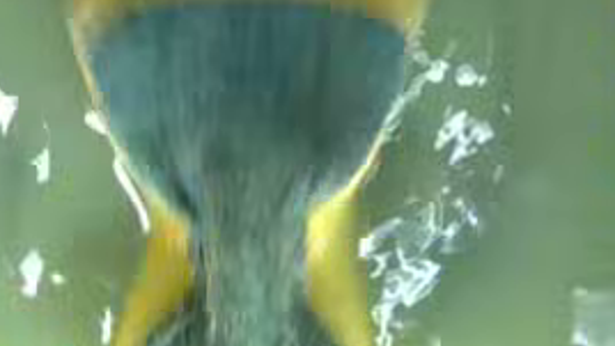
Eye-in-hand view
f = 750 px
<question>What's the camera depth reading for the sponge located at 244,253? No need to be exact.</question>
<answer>5 inches.</answer>
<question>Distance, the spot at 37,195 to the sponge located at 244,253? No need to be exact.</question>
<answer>2 inches.</answer>
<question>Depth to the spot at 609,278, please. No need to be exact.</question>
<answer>6 inches.</answer>
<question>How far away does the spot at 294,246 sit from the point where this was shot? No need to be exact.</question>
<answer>5 inches.</answer>
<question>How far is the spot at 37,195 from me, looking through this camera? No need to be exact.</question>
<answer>6 inches.</answer>
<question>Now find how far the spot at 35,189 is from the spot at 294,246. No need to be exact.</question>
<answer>2 inches.</answer>
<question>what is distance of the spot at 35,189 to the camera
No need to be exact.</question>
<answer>6 inches.</answer>
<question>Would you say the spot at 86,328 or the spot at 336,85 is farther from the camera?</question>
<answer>The spot at 86,328.</answer>
